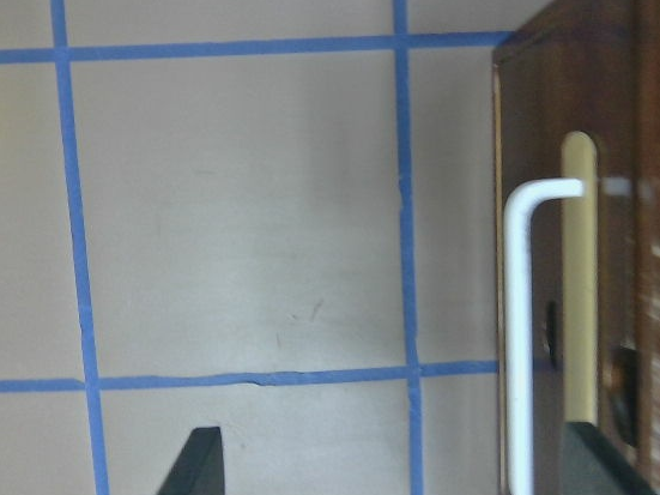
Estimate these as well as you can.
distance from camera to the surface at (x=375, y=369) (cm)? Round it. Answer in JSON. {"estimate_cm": 42}
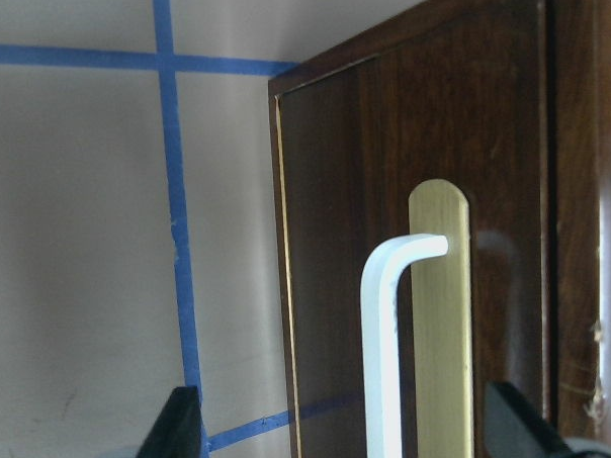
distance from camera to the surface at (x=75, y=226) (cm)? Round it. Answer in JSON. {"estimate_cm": 26}
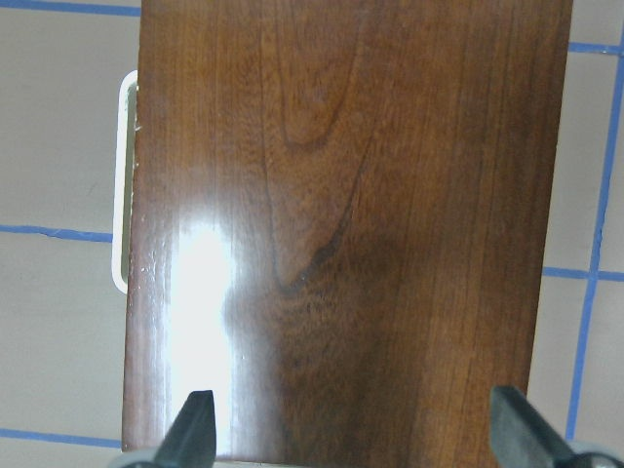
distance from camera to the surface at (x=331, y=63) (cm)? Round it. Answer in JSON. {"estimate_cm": 27}
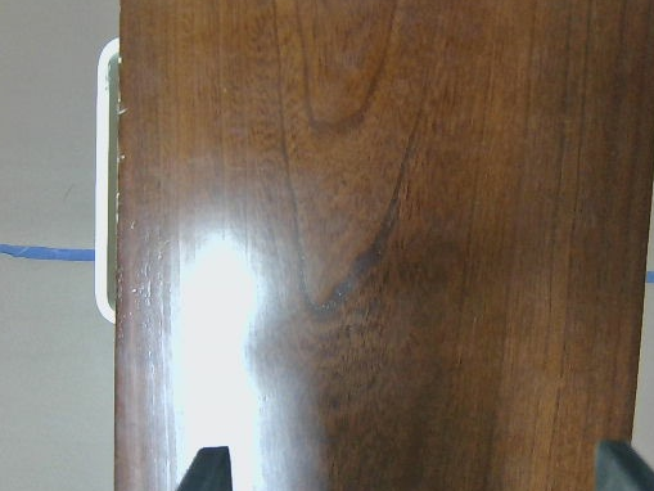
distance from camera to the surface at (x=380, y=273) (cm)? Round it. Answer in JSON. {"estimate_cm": 29}
